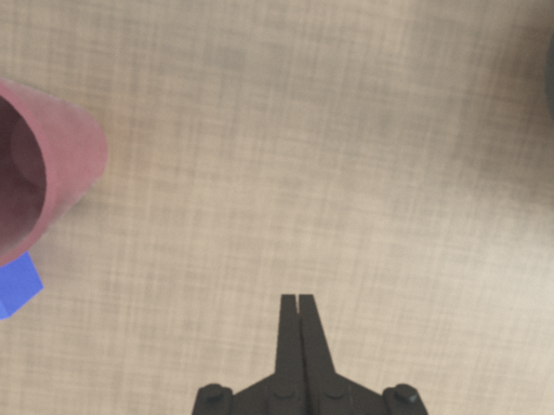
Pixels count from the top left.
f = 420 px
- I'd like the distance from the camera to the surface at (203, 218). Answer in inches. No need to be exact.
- I'd estimate 8 in.
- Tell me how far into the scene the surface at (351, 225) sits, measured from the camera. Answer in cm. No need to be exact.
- The depth is 22 cm.
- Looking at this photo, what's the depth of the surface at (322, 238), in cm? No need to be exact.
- Roughly 22 cm.
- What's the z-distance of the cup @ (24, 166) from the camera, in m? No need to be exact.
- Estimated at 0.20 m.
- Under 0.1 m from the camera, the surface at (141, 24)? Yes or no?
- no
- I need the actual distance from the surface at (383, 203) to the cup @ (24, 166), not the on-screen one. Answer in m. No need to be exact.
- Roughly 0.18 m in a straight line.
